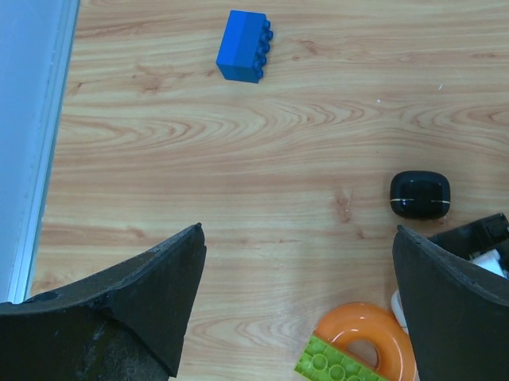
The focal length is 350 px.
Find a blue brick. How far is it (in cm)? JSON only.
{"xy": [247, 36], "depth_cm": 35.0}
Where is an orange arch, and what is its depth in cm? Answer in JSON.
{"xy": [358, 321], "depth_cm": 29.9}
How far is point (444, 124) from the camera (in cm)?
34.1
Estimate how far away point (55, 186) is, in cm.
37.4
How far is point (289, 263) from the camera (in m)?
0.329
